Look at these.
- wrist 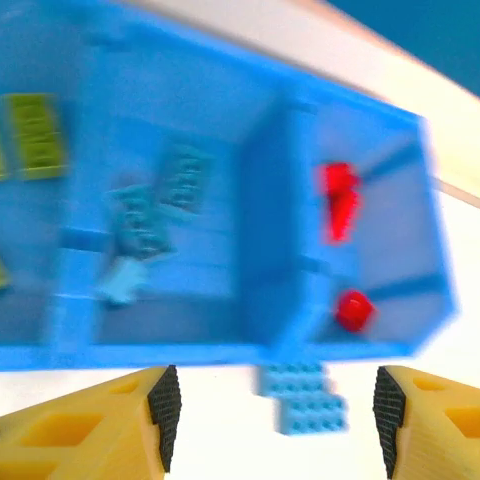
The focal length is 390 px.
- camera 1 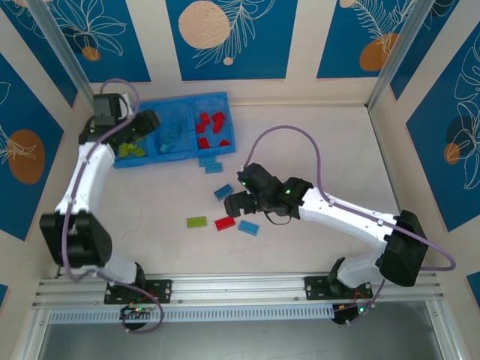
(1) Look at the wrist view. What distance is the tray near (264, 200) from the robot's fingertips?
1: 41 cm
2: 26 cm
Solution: 2
